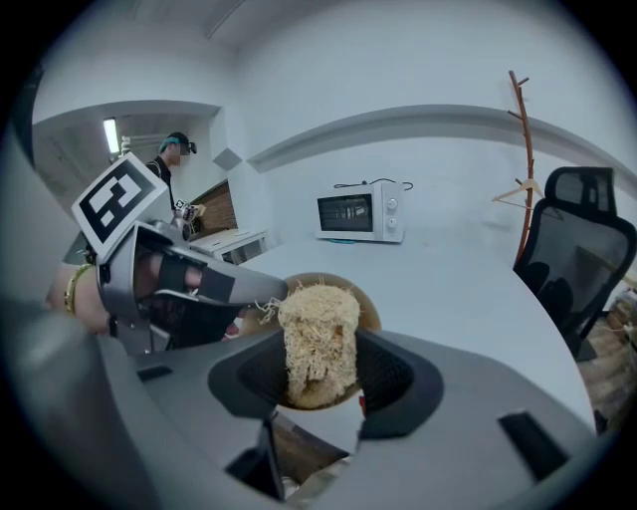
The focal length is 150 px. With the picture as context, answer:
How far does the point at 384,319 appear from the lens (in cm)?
26.5

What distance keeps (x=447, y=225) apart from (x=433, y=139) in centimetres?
57.0

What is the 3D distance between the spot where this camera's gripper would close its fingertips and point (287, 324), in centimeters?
2.0

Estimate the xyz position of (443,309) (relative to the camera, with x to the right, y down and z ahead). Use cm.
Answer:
(24.7, 11.4, 25.0)

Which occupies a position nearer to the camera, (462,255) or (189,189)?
(462,255)

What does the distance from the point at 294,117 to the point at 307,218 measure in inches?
34.24

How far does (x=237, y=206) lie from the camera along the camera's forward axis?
160.0 centimetres

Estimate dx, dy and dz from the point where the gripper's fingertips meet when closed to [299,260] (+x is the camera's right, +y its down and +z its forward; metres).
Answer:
(-0.086, -0.026, 0.485)

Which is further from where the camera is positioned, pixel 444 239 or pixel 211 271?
pixel 444 239

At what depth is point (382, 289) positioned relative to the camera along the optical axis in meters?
0.352

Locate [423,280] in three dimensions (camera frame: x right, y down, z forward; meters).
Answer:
(0.266, 0.071, 0.352)

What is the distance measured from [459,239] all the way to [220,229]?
9.910ft

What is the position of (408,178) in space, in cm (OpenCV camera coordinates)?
(57.2, -49.9, 86.5)

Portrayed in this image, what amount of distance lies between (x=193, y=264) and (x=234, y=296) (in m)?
0.038

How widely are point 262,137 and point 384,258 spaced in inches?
57.55

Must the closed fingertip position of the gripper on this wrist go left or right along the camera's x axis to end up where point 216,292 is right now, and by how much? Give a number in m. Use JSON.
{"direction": "left", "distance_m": 0.070}

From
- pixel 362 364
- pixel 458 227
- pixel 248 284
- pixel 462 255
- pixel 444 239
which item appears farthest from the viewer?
pixel 458 227

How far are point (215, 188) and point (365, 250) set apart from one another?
255.5 centimetres

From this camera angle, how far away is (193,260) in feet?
0.282

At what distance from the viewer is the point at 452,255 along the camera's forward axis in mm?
443

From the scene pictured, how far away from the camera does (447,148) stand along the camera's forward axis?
2.191 ft

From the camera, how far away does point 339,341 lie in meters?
0.096

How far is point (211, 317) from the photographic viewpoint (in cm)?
10.6

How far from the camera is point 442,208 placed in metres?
0.820

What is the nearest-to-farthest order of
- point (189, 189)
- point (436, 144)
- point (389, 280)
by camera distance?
point (389, 280), point (436, 144), point (189, 189)

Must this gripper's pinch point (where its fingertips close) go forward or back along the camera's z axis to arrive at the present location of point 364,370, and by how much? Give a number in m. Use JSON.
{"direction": "back", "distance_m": 0.020}

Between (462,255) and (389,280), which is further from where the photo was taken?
(462,255)
